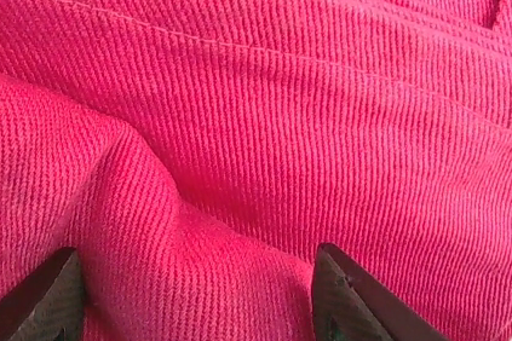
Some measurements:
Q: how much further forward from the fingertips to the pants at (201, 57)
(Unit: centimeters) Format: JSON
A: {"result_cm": 1.7}
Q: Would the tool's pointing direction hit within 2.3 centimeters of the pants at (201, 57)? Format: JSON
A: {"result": false}
